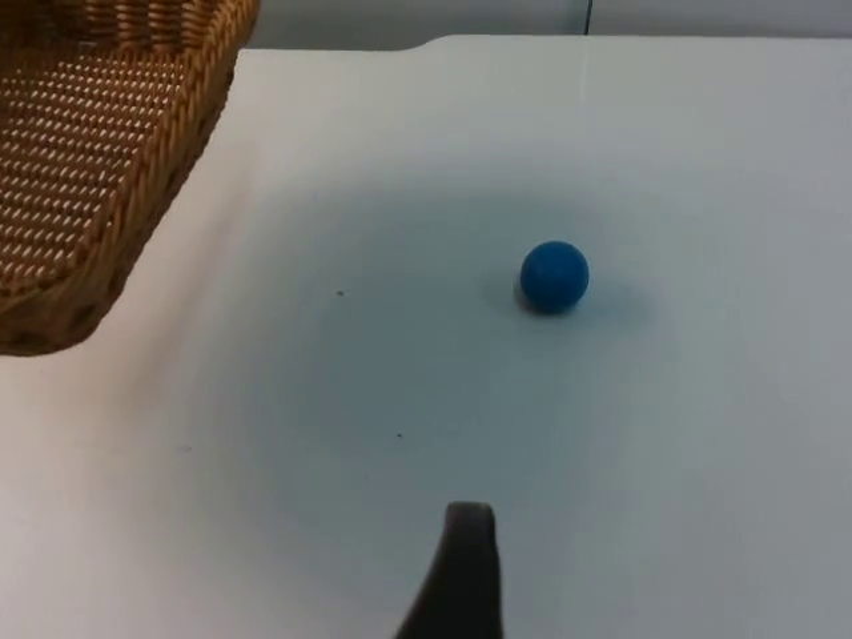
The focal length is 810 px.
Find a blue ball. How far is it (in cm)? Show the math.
Location: (554, 274)
Edge pixels: (542, 314), (566, 242)
Apparent span = √((566 - 542)² + (314 - 242)²) = 76 px
Actual span ≈ 4.9 cm
Distance = focal length × actual span / apparent span = 810 × 4.9 / 76 = 52.2 cm
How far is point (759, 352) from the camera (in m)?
0.499
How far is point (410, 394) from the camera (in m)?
0.483
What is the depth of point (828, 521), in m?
0.424
